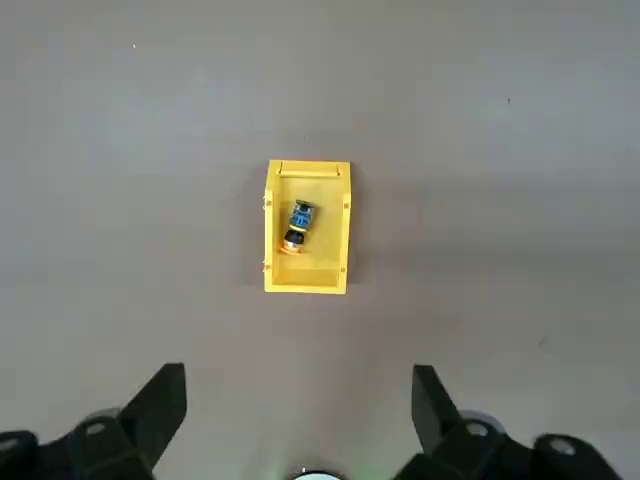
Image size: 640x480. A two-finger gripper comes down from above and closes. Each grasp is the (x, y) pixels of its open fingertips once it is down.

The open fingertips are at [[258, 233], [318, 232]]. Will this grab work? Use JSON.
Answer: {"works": true}

